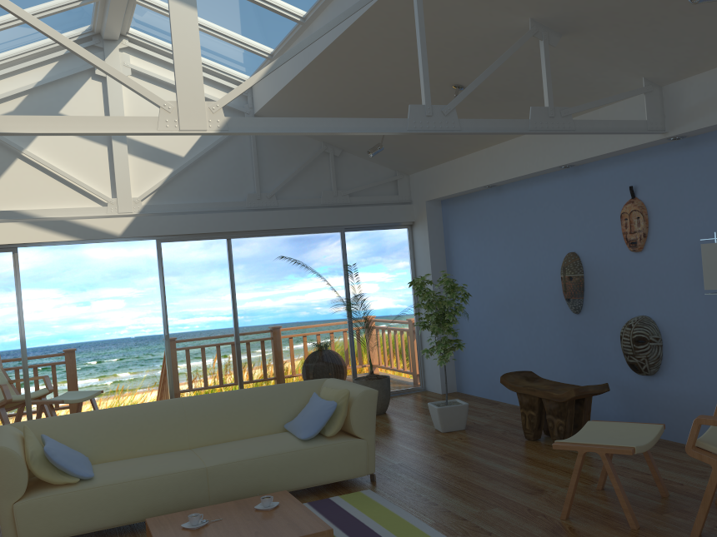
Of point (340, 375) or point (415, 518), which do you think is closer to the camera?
point (415, 518)

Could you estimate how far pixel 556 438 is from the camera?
18.1ft

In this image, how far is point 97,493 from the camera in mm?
4357

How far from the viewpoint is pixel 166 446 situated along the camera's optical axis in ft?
16.8

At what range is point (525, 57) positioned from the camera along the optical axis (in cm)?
516

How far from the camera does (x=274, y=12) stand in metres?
6.12

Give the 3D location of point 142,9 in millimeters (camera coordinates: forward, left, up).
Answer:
(6900, 1983, 2387)

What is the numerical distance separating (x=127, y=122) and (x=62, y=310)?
10.6 meters

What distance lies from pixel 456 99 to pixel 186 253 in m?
4.15

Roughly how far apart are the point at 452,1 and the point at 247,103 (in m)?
3.80

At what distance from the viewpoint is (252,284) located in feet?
26.1

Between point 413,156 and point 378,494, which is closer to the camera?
point 378,494

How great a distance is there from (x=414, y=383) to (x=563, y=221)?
3.09 meters

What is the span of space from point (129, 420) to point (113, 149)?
3.34 metres

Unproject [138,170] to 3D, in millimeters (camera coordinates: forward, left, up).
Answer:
(7594, 2230, 999)

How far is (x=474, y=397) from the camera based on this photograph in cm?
796

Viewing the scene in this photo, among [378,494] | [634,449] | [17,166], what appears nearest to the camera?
[634,449]

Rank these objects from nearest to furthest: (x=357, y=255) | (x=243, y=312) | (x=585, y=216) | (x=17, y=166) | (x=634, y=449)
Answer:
(x=634, y=449)
(x=585, y=216)
(x=17, y=166)
(x=243, y=312)
(x=357, y=255)

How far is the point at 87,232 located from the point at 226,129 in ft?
13.0

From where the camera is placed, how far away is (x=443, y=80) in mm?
5884

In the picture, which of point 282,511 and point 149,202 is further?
point 149,202

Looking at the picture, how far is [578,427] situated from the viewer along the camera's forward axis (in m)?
5.55

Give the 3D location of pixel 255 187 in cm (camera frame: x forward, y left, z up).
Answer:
(800, 111, 87)
